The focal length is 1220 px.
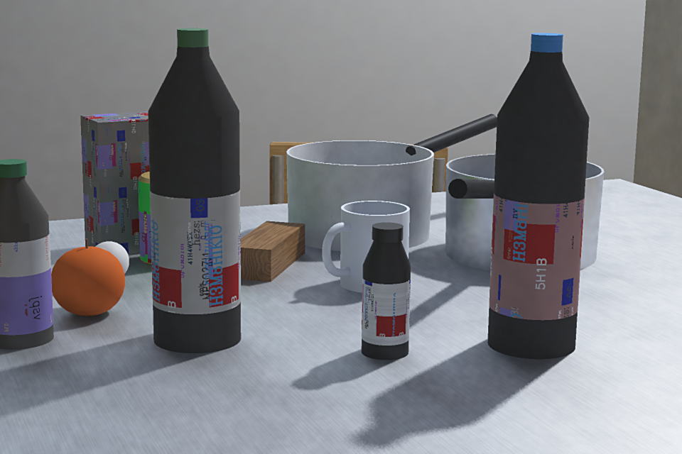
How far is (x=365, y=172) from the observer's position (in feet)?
5.099

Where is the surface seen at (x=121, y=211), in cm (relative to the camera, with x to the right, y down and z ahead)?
(-27.7, -1.9, 153.3)

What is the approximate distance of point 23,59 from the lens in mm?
3829

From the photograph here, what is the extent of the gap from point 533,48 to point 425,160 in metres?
0.460

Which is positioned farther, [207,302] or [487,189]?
[487,189]

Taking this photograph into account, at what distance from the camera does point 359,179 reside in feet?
5.107

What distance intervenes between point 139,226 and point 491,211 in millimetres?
434

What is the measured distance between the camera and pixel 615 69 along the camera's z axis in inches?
148.99

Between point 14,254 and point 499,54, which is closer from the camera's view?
point 14,254

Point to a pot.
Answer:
(361, 183)

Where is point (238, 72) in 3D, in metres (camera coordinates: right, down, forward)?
(-0.323, -0.486, 3.820)

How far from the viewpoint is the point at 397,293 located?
1.163 m

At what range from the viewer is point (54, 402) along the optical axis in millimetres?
1059

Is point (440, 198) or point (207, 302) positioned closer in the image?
point (207, 302)

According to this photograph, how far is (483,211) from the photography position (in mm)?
1488

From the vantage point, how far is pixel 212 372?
113.8 cm

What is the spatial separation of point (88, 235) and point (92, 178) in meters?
0.083

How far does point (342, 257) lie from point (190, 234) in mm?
294
